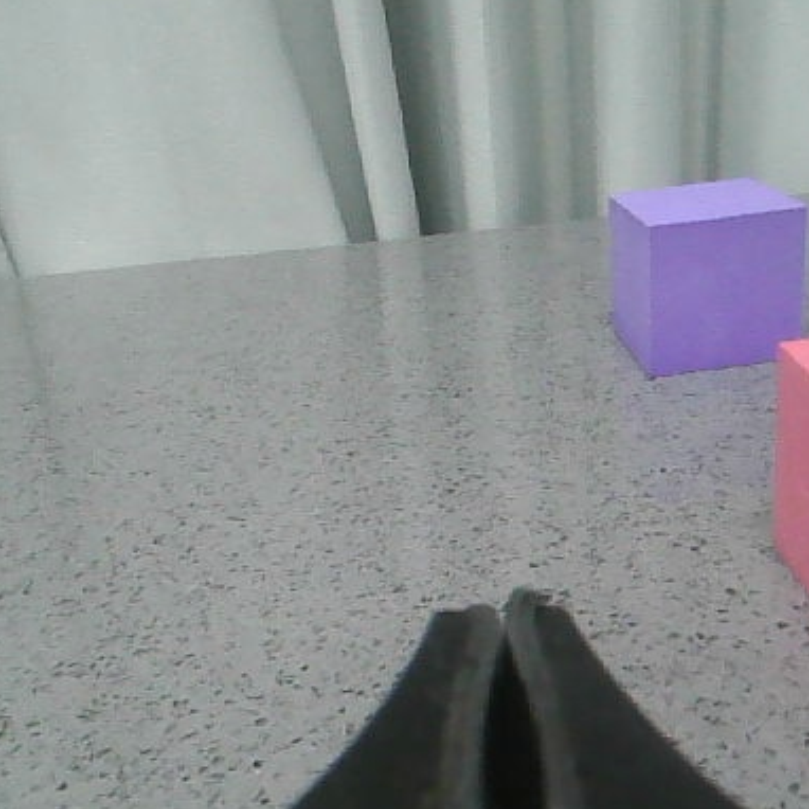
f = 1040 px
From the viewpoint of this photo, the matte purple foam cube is 15 inches away.
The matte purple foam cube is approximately 3 inches in width.
